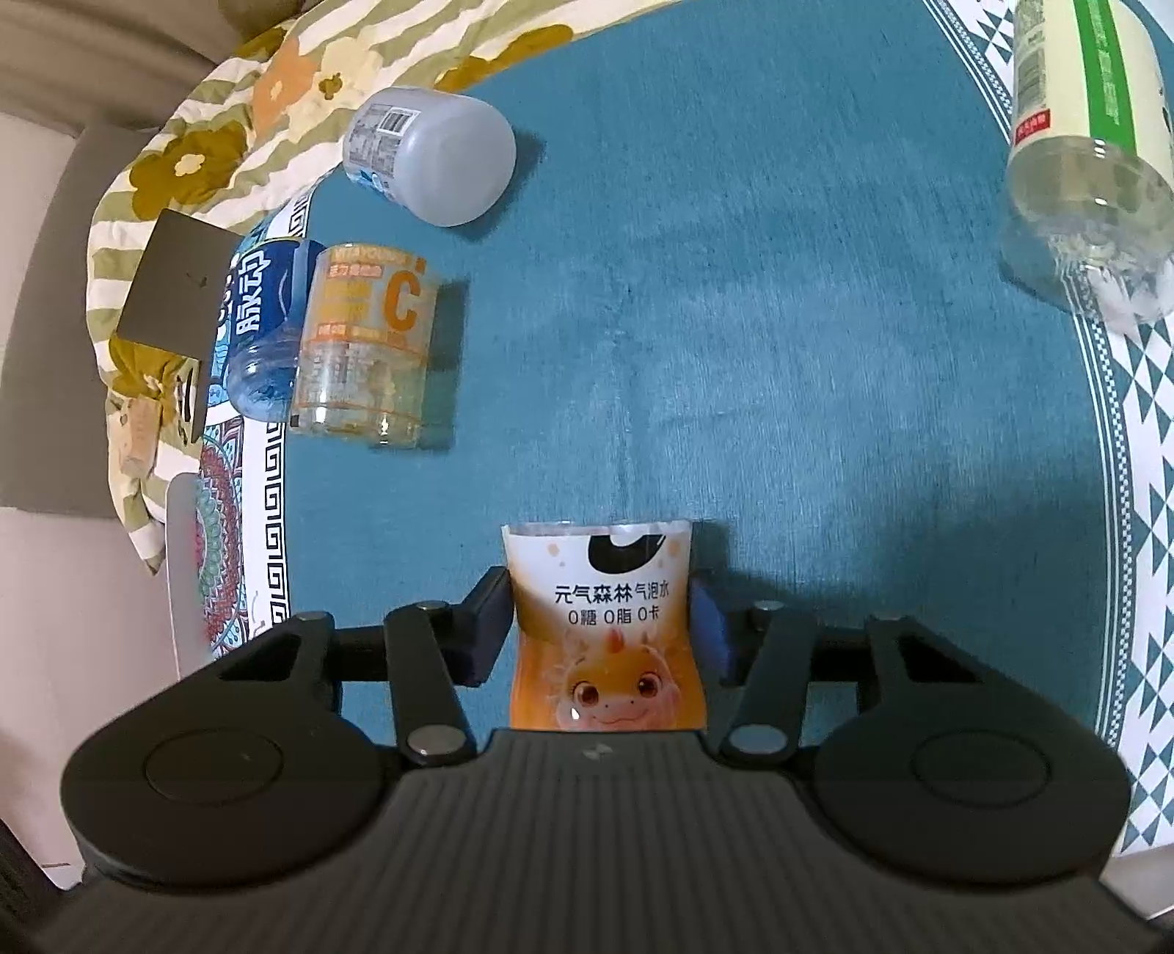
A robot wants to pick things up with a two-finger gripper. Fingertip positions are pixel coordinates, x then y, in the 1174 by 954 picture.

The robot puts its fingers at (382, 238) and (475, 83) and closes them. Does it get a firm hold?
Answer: Yes

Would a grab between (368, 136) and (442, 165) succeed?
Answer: No

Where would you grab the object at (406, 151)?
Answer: [[384, 225], [468, 91]]

